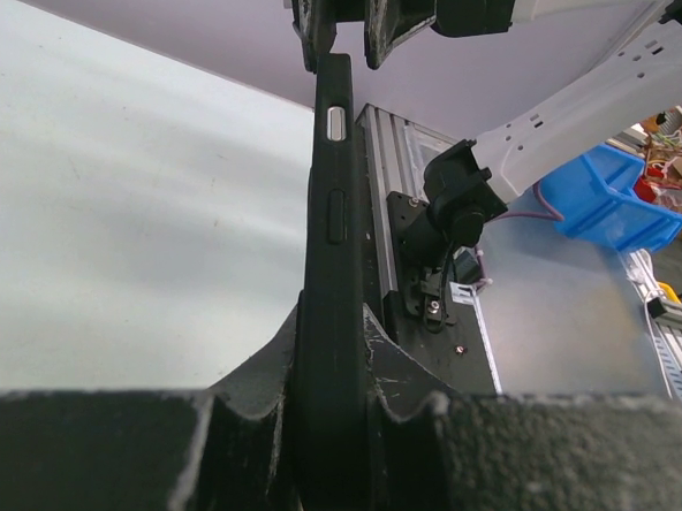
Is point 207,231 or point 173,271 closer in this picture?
point 173,271

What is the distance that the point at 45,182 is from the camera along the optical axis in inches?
16.25

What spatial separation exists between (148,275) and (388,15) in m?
0.304

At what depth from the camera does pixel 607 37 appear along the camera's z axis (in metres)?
0.685

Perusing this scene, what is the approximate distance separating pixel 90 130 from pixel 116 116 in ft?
0.131

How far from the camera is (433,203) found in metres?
0.491

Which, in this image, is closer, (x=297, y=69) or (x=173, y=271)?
(x=173, y=271)

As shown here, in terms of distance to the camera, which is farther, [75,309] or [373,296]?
[373,296]

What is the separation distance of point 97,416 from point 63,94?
571mm

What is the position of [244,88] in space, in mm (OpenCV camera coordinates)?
(-140, -245, 653)

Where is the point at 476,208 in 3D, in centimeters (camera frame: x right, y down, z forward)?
(14.1, -4.9, 46.9)

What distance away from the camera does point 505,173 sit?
1.472 feet

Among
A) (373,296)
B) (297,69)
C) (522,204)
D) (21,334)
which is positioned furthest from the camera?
(522,204)

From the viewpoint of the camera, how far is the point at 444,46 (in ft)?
2.275

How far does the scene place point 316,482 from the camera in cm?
7.2

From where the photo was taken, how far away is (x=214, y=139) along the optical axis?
553 mm

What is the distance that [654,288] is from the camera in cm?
82.1

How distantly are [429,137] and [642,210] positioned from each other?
376 millimetres

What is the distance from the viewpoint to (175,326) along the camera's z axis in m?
0.385

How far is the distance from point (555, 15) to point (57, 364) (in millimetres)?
759

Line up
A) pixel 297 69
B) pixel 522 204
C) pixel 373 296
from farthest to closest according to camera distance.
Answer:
pixel 522 204 > pixel 297 69 > pixel 373 296

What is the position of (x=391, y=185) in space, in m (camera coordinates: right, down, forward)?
(0.072, -0.101, 0.652)

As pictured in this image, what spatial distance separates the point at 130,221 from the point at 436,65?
53.1cm
